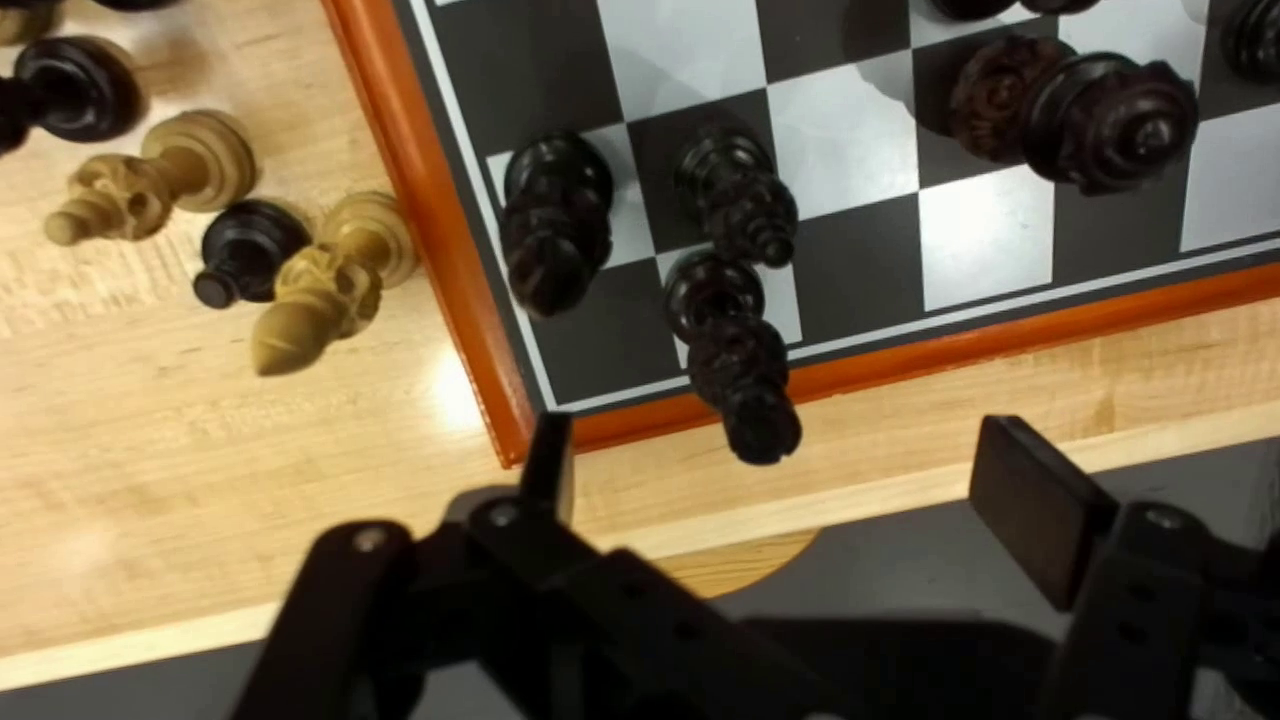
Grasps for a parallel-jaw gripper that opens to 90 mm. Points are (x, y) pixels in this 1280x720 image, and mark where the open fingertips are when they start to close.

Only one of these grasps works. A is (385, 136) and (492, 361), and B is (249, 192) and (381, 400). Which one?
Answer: B

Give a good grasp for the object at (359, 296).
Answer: [[231, 229], [398, 367]]

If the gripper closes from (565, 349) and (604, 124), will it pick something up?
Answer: Yes

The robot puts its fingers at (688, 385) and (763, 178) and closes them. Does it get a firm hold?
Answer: No

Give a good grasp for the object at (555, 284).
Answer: [[444, 138], [658, 324]]

